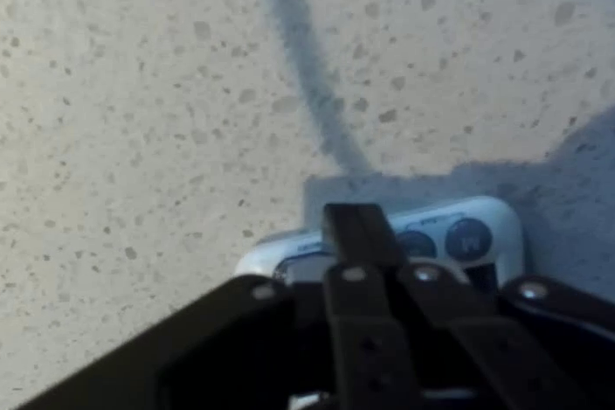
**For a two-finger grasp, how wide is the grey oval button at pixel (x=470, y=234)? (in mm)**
13 mm or so.

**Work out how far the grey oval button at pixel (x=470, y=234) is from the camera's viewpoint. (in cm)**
About 17.8 cm.

